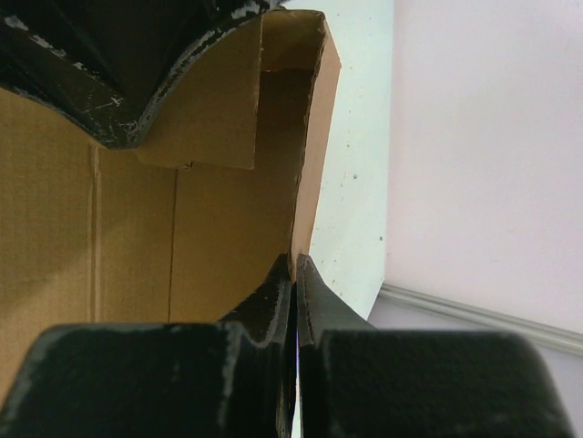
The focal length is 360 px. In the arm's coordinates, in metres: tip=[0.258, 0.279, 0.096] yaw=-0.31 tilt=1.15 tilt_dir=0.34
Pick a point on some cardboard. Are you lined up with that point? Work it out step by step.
Cardboard: pixel (112, 237)
Spot straight below the gripper: (124, 223)
Offset right in the picture: about -0.007 m
Offset up in the picture: about -0.007 m
Picture right, in the arm's axes = (cos(yaw), sin(yaw)) = (cos(-0.31), sin(-0.31)) = (0.952, -0.305)
Picture up, in the arm's axes = (-sin(yaw), cos(yaw)) = (0.305, 0.952)
Move = offset right * picture right + offset up * picture up = -0.007 * (0.952, -0.305) + (-0.007) * (0.305, 0.952) = (-0.009, -0.005) m
Goal = tip + move = (0.258, 0.279) + (-0.009, -0.005) = (0.249, 0.274) m
Length of the move = sqrt((-0.009)^2 + (-0.005)^2) = 0.010 m
Lined up (within 0.02 m)? 0.010 < 0.02, so yes
